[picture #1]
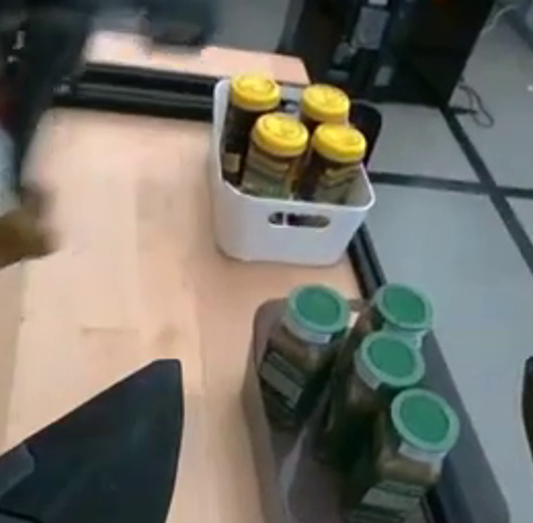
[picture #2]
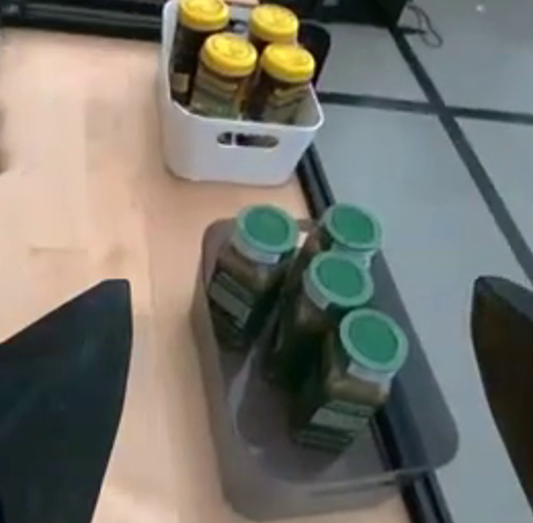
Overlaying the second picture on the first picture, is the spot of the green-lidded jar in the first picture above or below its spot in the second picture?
below
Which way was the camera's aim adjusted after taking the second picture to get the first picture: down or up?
up
